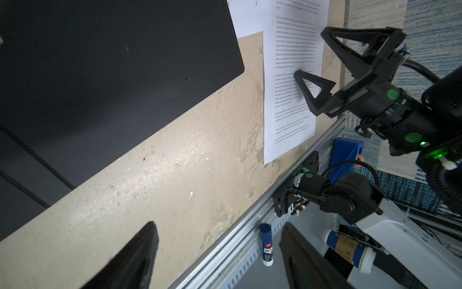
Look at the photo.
What's the sideways correction so the jaws line up with the glue stick? Report lengths in inches. A rough figure will do. Don't use digits.
right by four inches
Would the jaws have to travel up or down in the wrist-cam image to be aimed directly at the glue stick?
down
Advance the TCP 10 inches along its approach direction: would it remain short of the glue stick? (Y/N)
N
